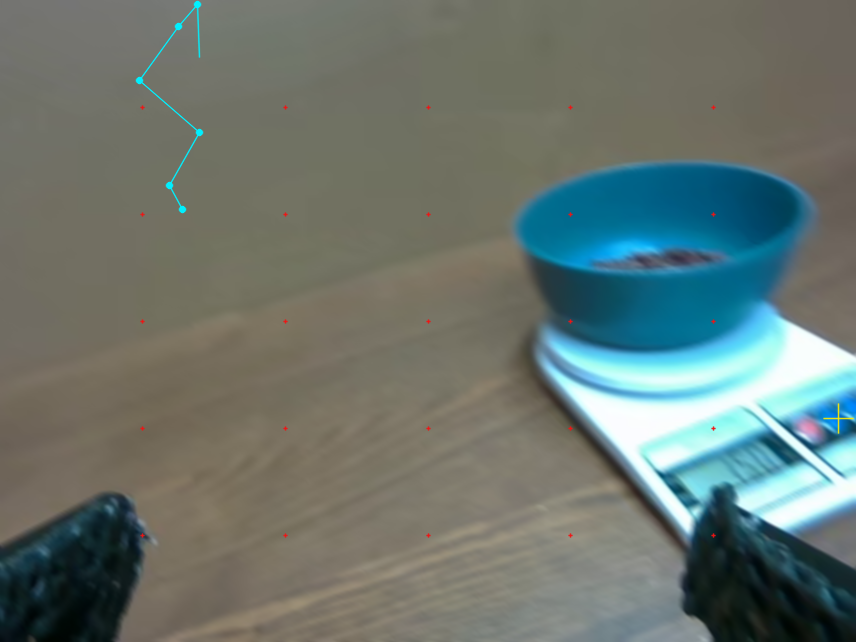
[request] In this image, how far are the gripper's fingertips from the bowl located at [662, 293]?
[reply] approx 242 millimetres
